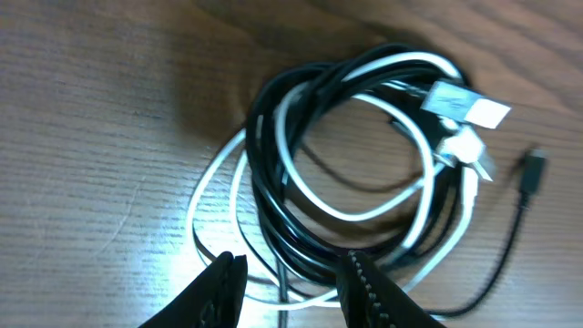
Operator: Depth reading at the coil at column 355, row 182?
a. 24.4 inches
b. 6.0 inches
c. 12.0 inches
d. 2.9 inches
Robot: b
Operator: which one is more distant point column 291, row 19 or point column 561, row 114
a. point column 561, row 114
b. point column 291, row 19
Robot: a
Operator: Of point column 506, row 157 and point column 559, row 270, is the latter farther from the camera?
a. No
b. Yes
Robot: b
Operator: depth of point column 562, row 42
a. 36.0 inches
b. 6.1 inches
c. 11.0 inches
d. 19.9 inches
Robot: b
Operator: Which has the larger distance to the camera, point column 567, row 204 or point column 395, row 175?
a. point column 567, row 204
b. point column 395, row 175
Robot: a
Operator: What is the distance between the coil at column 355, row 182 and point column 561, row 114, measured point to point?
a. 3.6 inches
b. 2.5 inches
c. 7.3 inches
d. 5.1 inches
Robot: d
